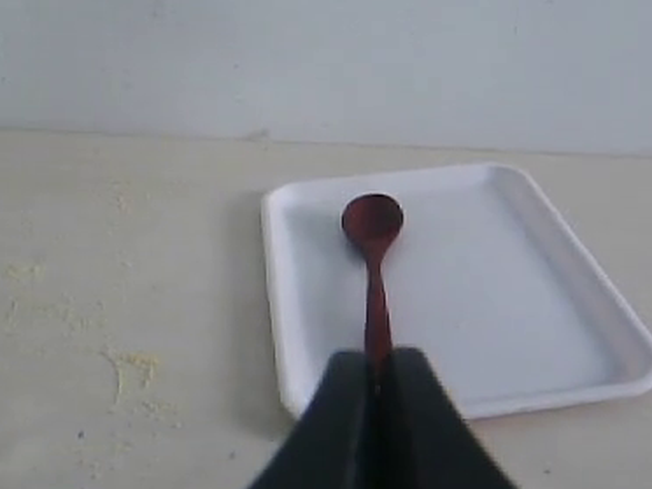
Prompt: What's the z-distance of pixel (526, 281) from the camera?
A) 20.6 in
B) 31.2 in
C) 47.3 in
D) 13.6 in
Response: A) 20.6 in

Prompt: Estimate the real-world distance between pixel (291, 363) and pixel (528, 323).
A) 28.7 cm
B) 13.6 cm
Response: B) 13.6 cm

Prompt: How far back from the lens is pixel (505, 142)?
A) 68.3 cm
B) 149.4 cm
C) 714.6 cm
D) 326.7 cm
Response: A) 68.3 cm

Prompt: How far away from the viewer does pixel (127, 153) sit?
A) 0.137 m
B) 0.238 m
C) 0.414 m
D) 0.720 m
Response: D) 0.720 m

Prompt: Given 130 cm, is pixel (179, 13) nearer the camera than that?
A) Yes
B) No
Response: A) Yes

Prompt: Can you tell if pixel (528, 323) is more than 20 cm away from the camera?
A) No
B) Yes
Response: B) Yes

